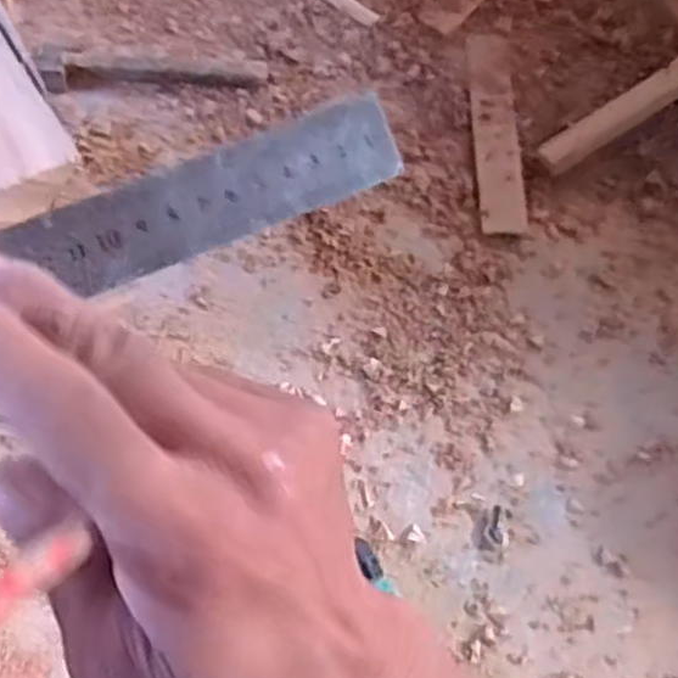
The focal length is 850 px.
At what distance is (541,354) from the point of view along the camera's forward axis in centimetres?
106.0

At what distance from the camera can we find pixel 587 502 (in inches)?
38.54

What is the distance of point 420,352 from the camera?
1.060 meters

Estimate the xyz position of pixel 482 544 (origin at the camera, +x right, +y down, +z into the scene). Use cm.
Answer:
(15.5, 22.7, 94.3)

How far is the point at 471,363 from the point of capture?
1.055 m

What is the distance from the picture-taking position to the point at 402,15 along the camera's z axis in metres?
1.333

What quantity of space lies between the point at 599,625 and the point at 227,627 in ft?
2.647

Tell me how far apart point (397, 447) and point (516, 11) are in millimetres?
707

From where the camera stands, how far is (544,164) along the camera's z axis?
1.183 m

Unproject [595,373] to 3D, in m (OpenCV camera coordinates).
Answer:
(0.302, 0.044, 1.060)

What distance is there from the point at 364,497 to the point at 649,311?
0.441 metres

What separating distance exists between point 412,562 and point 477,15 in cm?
83.2

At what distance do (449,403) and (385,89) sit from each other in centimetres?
48.5

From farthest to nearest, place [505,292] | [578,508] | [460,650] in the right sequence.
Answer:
[505,292], [578,508], [460,650]

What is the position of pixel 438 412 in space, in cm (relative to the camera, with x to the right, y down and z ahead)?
(11.6, 8.9, 102.7)

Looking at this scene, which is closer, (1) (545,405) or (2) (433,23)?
(1) (545,405)

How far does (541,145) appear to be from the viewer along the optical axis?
1181 millimetres

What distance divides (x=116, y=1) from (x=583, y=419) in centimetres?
89.3

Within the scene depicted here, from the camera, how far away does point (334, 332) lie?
42.03 inches

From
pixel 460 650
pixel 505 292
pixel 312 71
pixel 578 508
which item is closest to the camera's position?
pixel 460 650

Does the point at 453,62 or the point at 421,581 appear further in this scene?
the point at 453,62

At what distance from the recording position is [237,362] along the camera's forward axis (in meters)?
1.030
